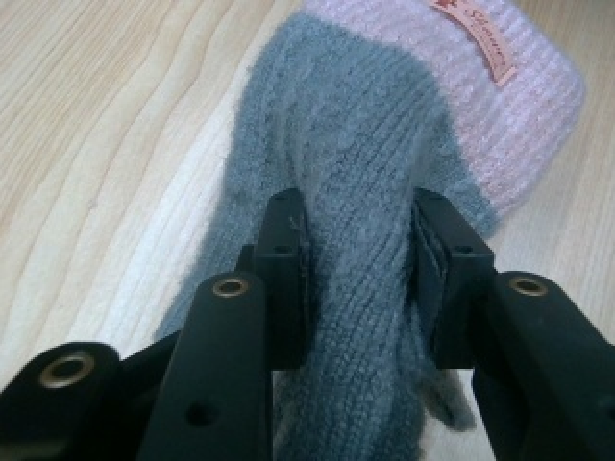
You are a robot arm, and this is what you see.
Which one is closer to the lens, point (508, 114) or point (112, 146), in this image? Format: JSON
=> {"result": "point (508, 114)"}
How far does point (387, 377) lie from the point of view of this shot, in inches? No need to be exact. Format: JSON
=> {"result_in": 3}
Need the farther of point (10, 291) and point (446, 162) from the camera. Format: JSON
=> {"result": "point (10, 291)"}
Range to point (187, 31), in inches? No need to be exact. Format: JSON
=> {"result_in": 8}
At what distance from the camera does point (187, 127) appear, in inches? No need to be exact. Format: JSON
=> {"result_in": 7}
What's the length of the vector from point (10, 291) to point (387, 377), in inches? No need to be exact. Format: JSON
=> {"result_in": 6}
